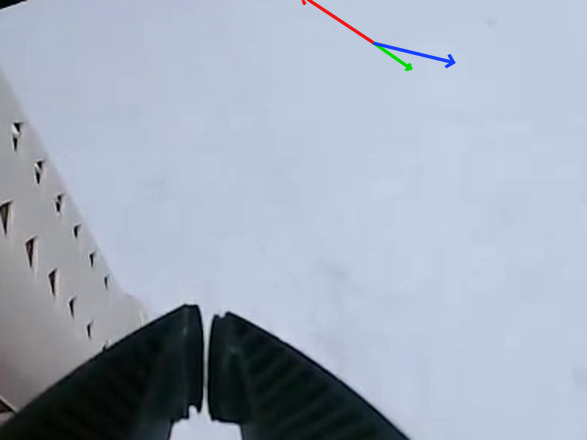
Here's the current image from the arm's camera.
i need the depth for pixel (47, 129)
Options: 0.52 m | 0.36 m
0.36 m
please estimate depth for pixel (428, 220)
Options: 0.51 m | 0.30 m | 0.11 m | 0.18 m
0.30 m
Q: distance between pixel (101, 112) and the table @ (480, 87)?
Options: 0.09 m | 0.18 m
0.18 m
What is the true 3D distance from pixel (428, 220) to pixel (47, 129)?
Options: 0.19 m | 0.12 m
0.19 m
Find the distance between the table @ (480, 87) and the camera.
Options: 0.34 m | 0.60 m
0.34 m
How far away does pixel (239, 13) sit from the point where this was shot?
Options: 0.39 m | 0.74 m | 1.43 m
0.39 m
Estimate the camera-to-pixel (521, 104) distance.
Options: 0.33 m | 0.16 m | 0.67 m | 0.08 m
0.33 m
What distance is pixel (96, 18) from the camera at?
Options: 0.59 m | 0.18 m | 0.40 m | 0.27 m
0.40 m
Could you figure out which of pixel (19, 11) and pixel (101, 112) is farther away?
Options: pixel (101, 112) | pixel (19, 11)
pixel (19, 11)
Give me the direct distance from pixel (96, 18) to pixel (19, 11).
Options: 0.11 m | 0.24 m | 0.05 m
0.05 m
